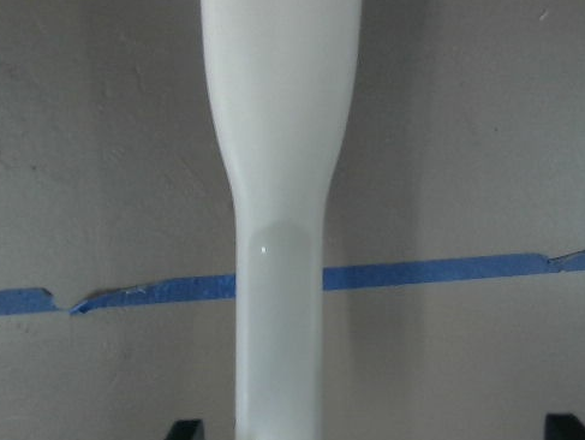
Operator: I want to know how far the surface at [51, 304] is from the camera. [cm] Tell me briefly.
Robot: The surface at [51, 304] is at a depth of 20.8 cm.
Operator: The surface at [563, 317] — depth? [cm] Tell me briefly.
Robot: From the lens, the surface at [563, 317] is about 23.3 cm away.
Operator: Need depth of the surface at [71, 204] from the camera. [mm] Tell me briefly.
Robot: The distance from the camera to the surface at [71, 204] is 196 mm.
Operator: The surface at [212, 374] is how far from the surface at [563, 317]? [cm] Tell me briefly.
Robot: The straight-line distance between the surface at [563, 317] and the surface at [212, 374] is 15.1 cm.
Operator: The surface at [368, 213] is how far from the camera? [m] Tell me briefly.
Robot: Looking through the camera, the surface at [368, 213] is about 0.207 m away.
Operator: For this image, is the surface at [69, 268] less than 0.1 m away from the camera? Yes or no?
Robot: No.
